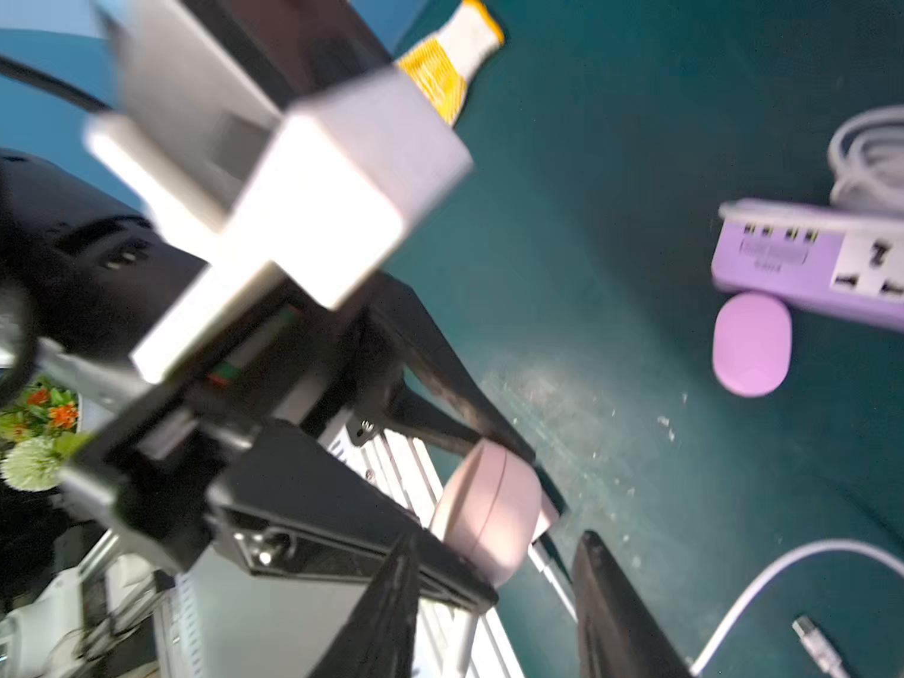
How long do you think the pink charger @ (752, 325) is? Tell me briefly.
close to 2.4 inches
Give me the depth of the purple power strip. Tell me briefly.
9.8 inches.
